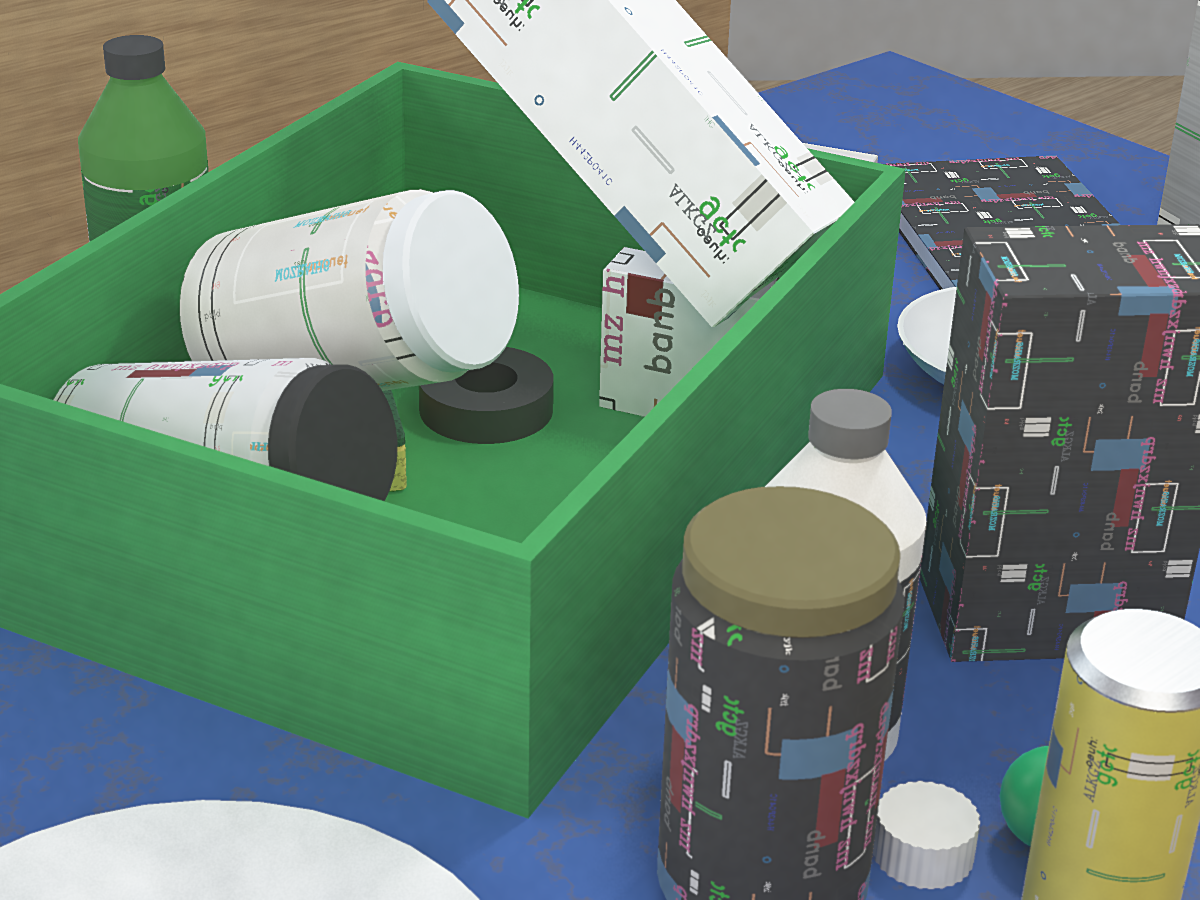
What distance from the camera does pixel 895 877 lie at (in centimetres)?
76.1

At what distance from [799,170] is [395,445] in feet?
0.81

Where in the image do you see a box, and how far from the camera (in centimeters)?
(1065,436), 82.1 centimeters

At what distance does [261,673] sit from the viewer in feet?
2.68

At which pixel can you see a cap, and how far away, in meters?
[926,835], 0.754 meters

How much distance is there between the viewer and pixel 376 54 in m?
1.43

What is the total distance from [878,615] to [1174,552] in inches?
9.58

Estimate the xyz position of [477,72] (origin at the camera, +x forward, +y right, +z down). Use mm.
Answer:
(1502, -90, -278)

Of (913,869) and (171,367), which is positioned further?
(171,367)

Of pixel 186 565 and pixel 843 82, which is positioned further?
pixel 843 82

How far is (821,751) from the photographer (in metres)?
0.68

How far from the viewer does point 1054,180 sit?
1.29 meters

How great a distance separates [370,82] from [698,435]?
368 millimetres

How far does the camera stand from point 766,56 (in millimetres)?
3879

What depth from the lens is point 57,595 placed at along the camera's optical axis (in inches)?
33.59

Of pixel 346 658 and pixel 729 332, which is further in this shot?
pixel 729 332

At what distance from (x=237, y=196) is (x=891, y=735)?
0.43 m

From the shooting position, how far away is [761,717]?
2.194 ft

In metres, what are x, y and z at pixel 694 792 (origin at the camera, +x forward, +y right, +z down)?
(0.701, 0.032, 0.118)
